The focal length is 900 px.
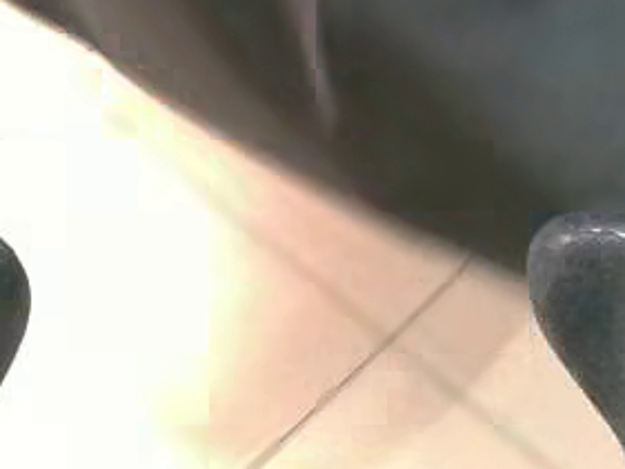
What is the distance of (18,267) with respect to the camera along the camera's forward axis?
10.1 cm

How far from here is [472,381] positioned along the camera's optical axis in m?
0.884

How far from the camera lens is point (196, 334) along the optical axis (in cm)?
89.0

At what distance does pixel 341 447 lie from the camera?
0.824 metres

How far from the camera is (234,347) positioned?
886 millimetres

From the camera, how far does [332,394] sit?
856 mm

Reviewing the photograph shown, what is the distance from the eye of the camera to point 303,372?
0.875m

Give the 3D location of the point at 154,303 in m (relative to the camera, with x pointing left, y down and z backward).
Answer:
(0.161, 0.070, -0.911)

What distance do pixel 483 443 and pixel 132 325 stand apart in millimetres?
345

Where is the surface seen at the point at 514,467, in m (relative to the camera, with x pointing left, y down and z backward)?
(-0.173, 0.201, -0.825)

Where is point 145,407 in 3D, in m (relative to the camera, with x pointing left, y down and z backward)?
(0.154, 0.159, -0.830)

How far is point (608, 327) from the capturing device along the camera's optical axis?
95mm

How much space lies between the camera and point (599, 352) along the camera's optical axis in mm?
97
